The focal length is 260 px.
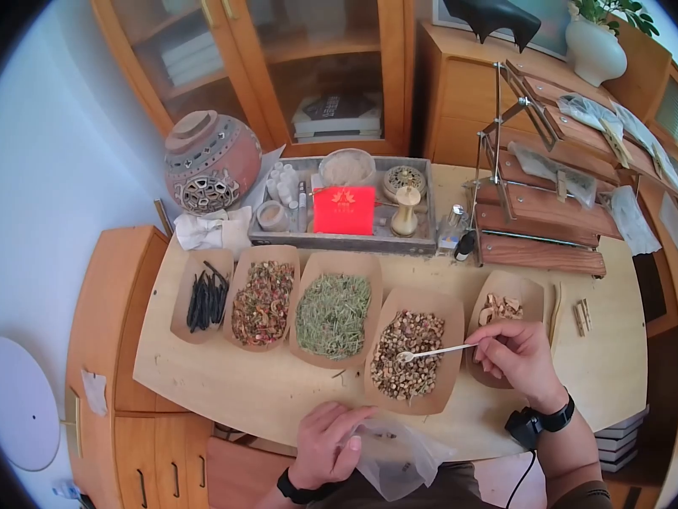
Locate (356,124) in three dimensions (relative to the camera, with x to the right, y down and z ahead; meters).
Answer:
(0.045, -0.371, 0.684)

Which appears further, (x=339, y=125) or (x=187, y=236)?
(x=339, y=125)

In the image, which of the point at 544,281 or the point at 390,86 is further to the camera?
the point at 390,86

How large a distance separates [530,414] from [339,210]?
1.346 ft

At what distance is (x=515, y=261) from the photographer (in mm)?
340

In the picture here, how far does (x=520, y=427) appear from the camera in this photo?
0.207 metres

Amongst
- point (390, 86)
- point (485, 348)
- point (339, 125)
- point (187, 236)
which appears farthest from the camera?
point (339, 125)

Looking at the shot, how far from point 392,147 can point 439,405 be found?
64.4cm

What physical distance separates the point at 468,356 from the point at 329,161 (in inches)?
15.46

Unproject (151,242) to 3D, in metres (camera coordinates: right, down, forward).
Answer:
(-0.587, -0.042, 0.660)

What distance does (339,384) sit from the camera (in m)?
0.338

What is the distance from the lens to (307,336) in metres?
0.353

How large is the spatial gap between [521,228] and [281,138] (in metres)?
0.648

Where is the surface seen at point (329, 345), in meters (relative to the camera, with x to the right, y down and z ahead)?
(-0.013, 0.126, 0.348)

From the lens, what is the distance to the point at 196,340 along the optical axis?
386mm

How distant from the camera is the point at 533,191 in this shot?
251 mm

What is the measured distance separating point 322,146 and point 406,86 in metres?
0.299

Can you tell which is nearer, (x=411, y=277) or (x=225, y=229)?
(x=411, y=277)

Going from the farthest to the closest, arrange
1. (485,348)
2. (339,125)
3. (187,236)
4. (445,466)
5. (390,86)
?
(339,125), (390,86), (187,236), (445,466), (485,348)

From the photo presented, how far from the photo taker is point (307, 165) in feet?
1.658

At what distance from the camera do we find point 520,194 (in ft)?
0.829

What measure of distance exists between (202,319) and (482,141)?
0.543 metres

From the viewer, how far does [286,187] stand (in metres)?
0.450
